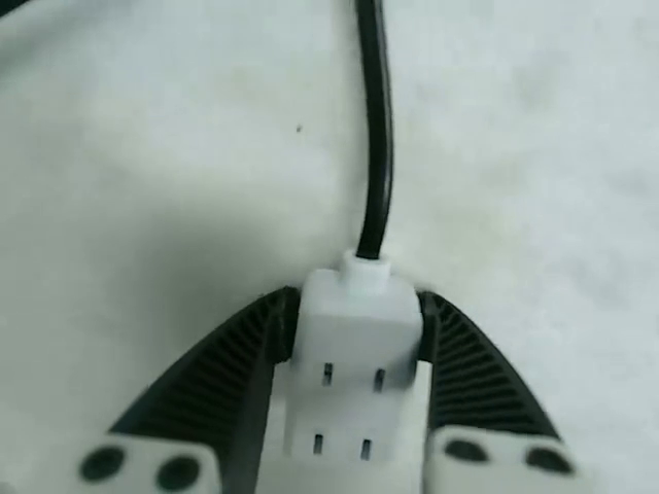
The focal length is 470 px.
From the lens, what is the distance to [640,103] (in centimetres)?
12.4

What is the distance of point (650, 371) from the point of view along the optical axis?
159 millimetres

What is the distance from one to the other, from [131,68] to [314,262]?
0.076m

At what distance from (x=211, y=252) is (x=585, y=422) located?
145 mm

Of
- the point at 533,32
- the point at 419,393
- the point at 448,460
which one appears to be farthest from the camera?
the point at 419,393

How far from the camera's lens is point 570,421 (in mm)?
170

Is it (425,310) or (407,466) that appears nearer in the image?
(425,310)

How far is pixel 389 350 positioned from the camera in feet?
0.408

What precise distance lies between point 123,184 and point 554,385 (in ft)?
0.518

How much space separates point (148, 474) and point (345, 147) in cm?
9.5

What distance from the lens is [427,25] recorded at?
0.120 m

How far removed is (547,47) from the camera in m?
0.121

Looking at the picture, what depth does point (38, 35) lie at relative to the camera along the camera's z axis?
0.408ft

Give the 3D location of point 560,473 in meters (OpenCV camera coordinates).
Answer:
(0.037, 0.036, 0.073)

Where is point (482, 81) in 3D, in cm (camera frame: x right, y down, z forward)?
(4.2, -4.2, 12.5)

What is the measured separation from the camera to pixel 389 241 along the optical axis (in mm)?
146

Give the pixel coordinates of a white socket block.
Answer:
(354, 371)

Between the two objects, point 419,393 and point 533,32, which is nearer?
point 533,32
